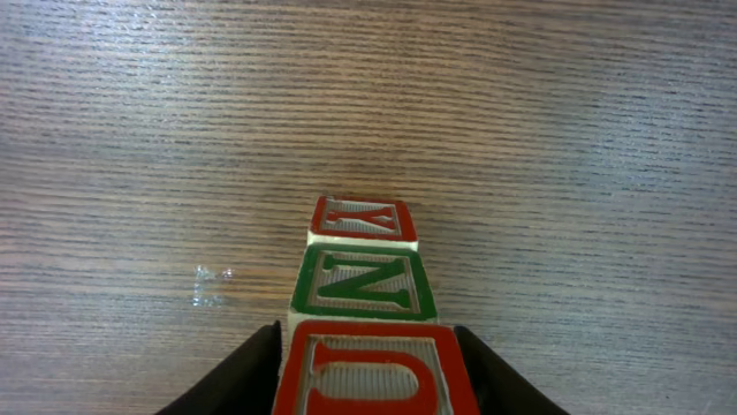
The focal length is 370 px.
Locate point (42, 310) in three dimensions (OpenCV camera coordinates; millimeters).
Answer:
(-125, 40, 143)

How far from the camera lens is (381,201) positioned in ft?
0.414

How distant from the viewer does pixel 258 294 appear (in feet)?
0.465

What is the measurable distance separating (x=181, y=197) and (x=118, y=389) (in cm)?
9.8

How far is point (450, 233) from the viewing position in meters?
0.134

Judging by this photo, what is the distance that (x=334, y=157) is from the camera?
122 millimetres

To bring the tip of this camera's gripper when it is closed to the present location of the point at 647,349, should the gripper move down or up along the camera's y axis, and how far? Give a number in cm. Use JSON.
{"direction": "down", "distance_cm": 2.6}

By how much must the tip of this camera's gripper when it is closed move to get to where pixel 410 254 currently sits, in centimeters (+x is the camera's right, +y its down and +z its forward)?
(1.2, -2.2, 0.3)

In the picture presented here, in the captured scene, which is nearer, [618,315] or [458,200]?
[458,200]

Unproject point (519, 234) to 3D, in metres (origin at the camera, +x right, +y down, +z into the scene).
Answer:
(0.056, 0.010, 0.134)

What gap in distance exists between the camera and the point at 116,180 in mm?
124

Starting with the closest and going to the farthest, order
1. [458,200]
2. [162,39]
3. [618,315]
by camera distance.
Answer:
[162,39] < [458,200] < [618,315]

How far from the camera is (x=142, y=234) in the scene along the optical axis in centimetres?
13.2

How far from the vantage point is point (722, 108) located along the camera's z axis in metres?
0.119

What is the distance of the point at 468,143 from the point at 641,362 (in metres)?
0.129

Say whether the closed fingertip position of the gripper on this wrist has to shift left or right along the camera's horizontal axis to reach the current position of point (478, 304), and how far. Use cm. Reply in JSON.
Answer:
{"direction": "right", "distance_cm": 4.5}

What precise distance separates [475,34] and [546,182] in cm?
5.5

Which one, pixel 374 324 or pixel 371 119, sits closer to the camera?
pixel 374 324

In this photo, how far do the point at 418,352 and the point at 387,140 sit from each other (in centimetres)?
7.2

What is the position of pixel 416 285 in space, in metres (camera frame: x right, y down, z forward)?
(0.012, 0.018, 0.084)

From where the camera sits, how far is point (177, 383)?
158 mm

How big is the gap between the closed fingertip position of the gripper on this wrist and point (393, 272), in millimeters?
21

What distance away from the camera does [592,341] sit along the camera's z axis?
15.4 cm

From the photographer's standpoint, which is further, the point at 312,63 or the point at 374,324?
the point at 312,63

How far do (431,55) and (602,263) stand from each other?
0.100 metres

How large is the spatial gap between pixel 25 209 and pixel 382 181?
0.123 metres

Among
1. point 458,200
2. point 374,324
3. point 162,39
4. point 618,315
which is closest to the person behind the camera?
point 374,324
